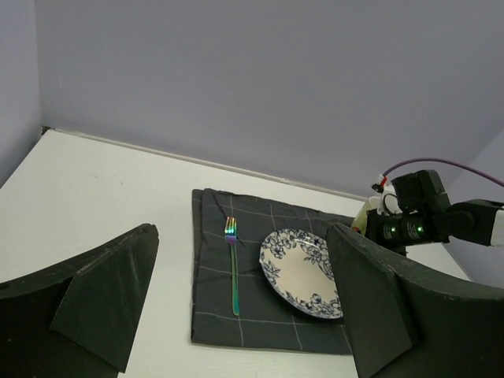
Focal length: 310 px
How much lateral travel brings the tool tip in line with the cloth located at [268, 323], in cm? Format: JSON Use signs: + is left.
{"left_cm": -3.0}
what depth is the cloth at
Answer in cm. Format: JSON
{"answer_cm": 49.8}
